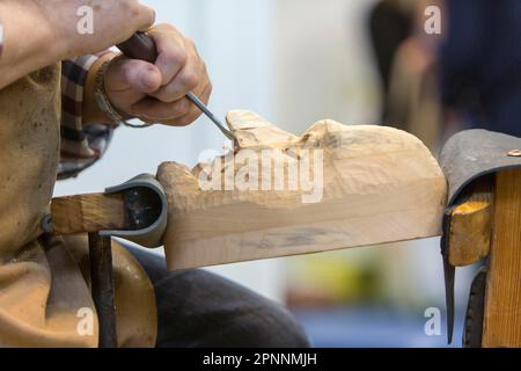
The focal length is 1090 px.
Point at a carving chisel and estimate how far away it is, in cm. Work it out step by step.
Location: (151, 55)
Edge pixels: (130, 38), (234, 138)
Size in the image = sqrt((234 - 130)^2 + (138 - 38)^2) = 144 px
Actual size ≈ 15.5 cm
Distance from the camera = focal length * actual size / size in the image = 1090 * 15.5 / 144 = 117.3 cm
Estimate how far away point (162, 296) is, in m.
1.37
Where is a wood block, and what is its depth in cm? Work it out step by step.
Location: (283, 218)
Edge pixels: (169, 213), (442, 176)
Size in the image = sqrt((442 - 169)^2 + (213 - 176)^2) = 275 px
Actual size ≈ 27.1 cm
Distance from the camera = focal length * actual size / size in the image = 1090 * 27.1 / 275 = 107.4 cm
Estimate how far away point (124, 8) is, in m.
1.10
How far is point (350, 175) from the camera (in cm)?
106.6
